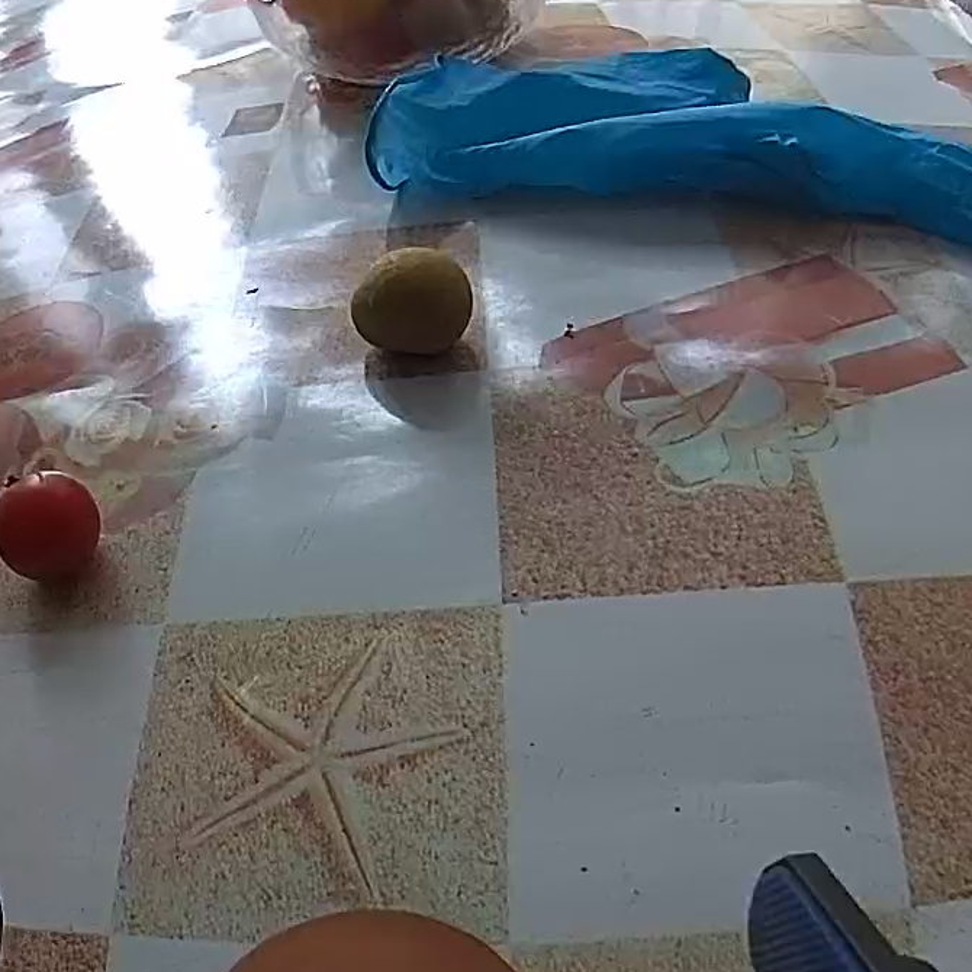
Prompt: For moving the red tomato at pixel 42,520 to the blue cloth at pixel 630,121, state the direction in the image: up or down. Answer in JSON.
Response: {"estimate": "up"}

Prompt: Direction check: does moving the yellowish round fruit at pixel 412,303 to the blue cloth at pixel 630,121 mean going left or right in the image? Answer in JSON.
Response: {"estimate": "right"}

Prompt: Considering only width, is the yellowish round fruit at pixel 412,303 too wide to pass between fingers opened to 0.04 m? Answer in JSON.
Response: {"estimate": false}

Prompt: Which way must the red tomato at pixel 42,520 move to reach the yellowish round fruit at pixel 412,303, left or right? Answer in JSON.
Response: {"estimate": "right"}

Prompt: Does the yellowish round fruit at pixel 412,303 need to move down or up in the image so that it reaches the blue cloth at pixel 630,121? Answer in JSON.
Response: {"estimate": "up"}

